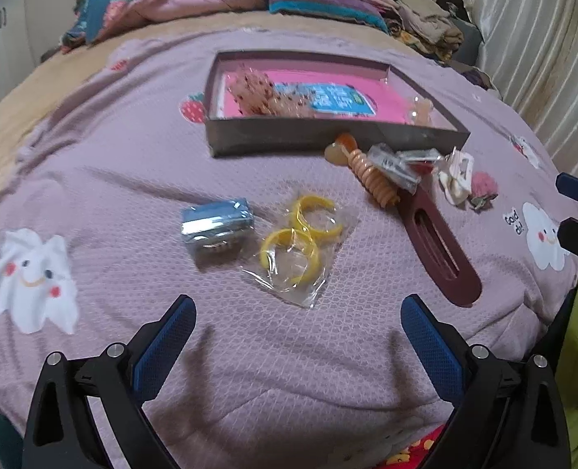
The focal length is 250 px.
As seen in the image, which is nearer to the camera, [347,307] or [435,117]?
[347,307]

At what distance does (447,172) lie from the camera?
0.213 meters

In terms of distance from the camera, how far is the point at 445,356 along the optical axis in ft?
0.216

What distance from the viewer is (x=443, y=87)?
0.432m

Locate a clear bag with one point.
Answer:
(300, 241)

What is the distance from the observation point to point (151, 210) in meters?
0.168

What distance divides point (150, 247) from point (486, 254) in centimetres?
27.9

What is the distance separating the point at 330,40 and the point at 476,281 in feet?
2.213

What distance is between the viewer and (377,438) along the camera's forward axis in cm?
10.4

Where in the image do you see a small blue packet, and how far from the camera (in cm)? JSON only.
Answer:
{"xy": [217, 219], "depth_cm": 14.4}

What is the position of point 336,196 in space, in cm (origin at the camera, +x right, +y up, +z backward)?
(3.7, 3.0, -19.6)

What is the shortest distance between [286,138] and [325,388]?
7.59 inches

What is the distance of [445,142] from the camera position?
9.58 inches

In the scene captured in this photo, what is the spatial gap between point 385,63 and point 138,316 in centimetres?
50.1

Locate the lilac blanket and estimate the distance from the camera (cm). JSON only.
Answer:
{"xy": [132, 140], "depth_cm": 21.7}

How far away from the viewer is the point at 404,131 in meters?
0.221

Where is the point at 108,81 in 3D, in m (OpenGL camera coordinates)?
(-0.304, 0.251, -0.282)

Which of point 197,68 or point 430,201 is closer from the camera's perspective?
point 430,201

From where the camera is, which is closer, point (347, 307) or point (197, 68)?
point (347, 307)

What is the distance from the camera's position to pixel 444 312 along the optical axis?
0.150 metres
